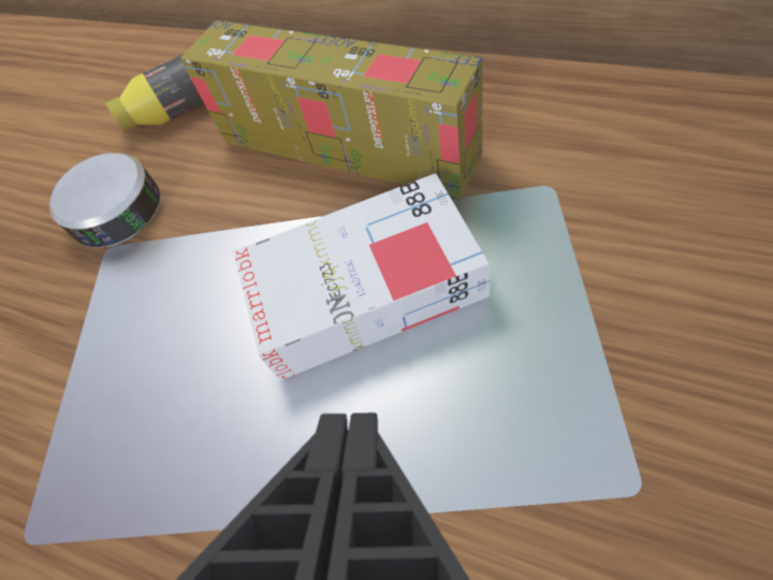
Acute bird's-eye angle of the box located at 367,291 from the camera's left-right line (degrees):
20
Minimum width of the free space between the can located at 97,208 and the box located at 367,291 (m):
0.124
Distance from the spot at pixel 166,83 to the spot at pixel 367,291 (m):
0.321
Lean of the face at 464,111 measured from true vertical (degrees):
0
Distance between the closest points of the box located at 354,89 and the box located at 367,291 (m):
0.016
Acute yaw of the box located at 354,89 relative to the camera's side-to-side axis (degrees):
24
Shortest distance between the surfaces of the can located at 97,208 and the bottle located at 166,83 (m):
0.047
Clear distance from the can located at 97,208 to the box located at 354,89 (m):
0.075
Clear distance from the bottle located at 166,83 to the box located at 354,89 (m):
0.031
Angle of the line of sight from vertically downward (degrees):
33
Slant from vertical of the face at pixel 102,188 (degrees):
90
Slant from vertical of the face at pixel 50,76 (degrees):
90
